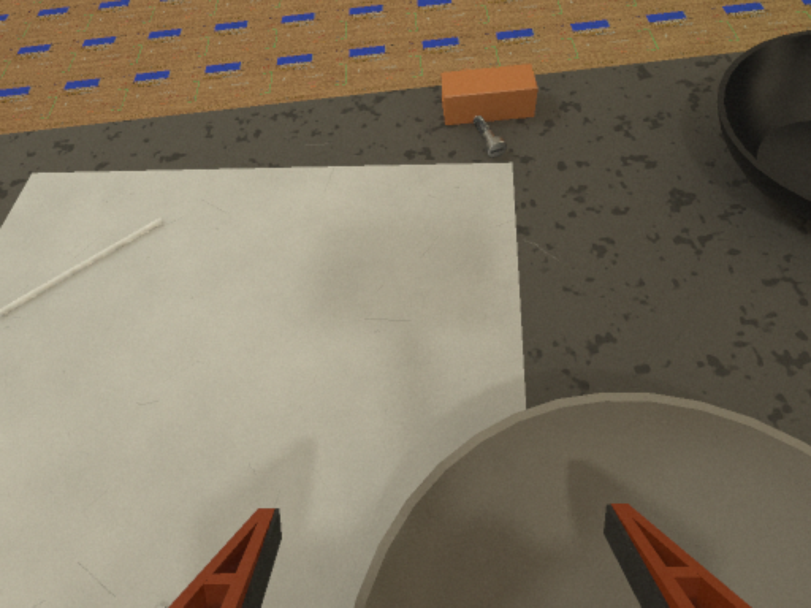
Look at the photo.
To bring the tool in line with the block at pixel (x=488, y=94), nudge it right.
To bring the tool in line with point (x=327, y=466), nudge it left.
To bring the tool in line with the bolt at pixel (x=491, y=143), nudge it right.
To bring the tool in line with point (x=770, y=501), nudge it right.
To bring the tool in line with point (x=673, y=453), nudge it right.
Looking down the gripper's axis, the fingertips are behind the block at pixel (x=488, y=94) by 7.8 inches.
